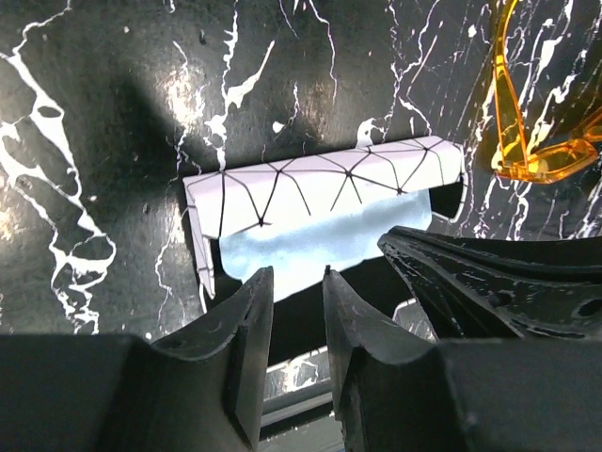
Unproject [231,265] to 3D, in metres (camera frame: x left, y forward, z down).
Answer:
(0.037, 0.195, 0.019)

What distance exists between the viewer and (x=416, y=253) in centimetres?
18.2

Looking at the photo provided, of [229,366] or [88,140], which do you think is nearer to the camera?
[229,366]

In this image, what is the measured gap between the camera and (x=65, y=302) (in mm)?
173

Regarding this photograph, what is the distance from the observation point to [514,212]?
32.1cm

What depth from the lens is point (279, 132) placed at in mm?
189

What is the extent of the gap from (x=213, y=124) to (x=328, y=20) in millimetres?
75

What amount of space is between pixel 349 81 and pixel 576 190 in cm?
29.5

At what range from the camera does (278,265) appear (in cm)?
20.7

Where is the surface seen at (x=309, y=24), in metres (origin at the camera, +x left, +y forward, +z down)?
(-0.004, 0.173, -0.097)

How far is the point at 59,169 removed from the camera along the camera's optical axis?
0.492ft

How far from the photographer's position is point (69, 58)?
0.137 m

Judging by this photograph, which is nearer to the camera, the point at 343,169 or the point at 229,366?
the point at 229,366

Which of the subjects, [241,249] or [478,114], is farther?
[478,114]

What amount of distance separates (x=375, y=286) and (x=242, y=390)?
7.30 inches

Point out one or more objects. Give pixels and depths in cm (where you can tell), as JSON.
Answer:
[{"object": "open white case", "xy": [319, 184], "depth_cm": 17.6}, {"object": "sunglasses", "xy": [527, 142]}]

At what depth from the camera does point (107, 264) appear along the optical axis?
175 millimetres

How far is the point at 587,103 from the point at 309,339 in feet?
0.991
